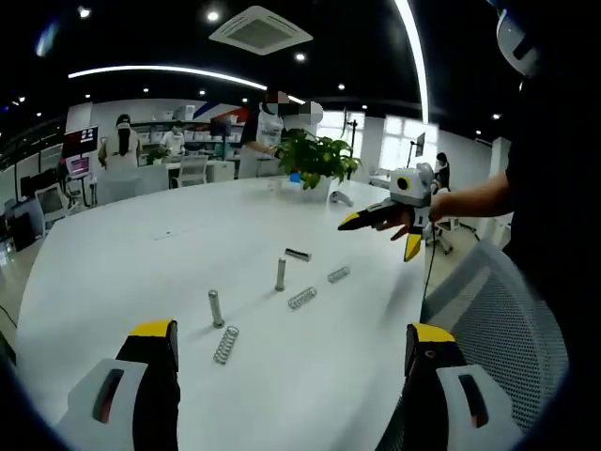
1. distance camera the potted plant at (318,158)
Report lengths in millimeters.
about 817 mm
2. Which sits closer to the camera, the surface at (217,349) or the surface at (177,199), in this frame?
the surface at (217,349)
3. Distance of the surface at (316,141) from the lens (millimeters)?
about 841 mm
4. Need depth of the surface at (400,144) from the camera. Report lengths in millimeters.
about 4148 mm
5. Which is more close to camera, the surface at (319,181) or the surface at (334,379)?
the surface at (334,379)
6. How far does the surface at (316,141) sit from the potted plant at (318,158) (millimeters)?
about 99 mm
